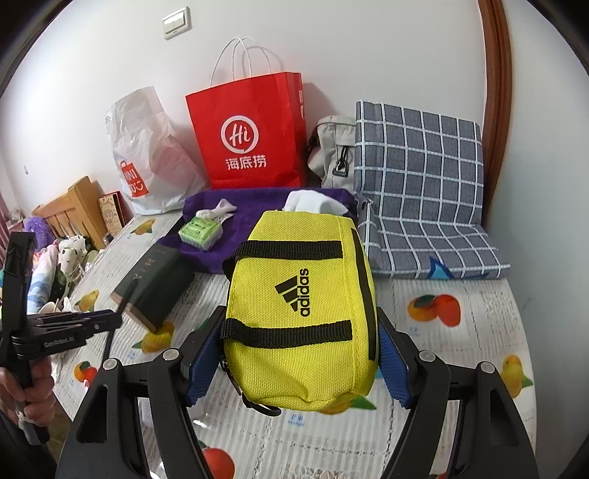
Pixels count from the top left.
Q1. Which of the spot at (455, 168) and the spot at (148, 276) is at the greater distance from the camera?
A1. spot at (455, 168)

Q2. Which of the spot at (396, 363) and the spot at (381, 69) is at the greater distance from the camera?
A2. spot at (381, 69)

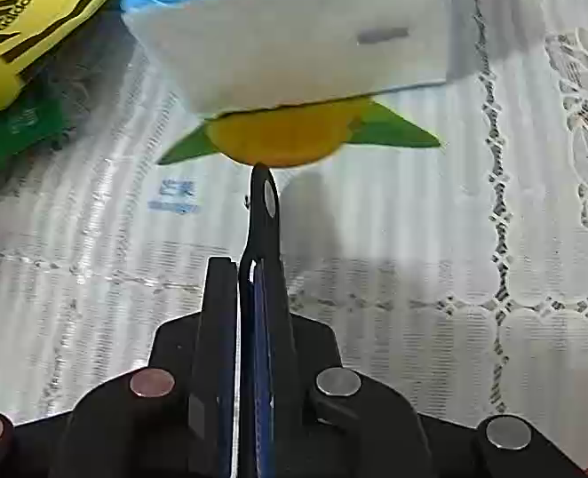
Q3. Which of the spot at (481, 445) and the spot at (109, 35) is at the greater distance from the camera?
A3. spot at (109, 35)

Q4. Which of the spot at (515, 251) and the spot at (163, 360) is at the greater distance from the camera?
A4. spot at (515, 251)

